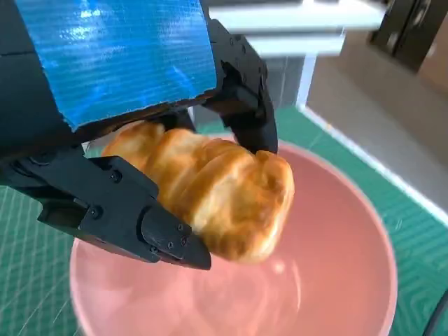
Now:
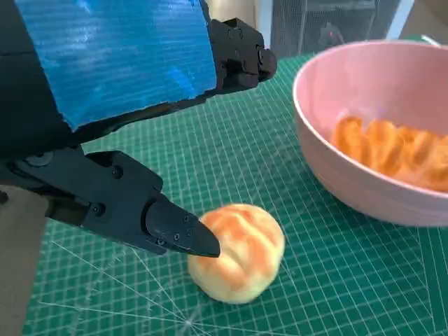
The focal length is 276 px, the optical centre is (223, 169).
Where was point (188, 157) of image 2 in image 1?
[14, 271]
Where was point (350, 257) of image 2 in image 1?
out of view
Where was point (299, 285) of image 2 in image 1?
out of view
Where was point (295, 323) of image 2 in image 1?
out of view
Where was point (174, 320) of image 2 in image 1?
out of view
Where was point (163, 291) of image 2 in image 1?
out of view
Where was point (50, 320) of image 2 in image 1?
out of view
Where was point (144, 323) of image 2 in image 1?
out of view
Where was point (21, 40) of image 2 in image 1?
on the gripper
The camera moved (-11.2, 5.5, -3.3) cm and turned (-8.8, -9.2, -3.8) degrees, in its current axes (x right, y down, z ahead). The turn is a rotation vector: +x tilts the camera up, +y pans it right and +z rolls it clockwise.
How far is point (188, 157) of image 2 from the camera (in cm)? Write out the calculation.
Same point in image 1: (14, 271)
Lens distortion: small
With the camera's turn undone = (14, 271) rotated by (8.8, 9.2, 3.8) degrees = (79, 207)
Shift in x = 79 - 188 = -109 px
Pixels from centre = 79 - 223 = -144 px
Depth = (focal length * move right - pixels from centre * move ahead) / shift = (276 * (-11.2) - (-144) * (-3.3)) / (-109) = (-3091.2 - 475.2) / (-109) = -3566.4 / (-109) = 32.7 cm
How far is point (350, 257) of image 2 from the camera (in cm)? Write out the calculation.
Same point in image 1: out of view, so can't triangulate
Depth: about 23.3 cm
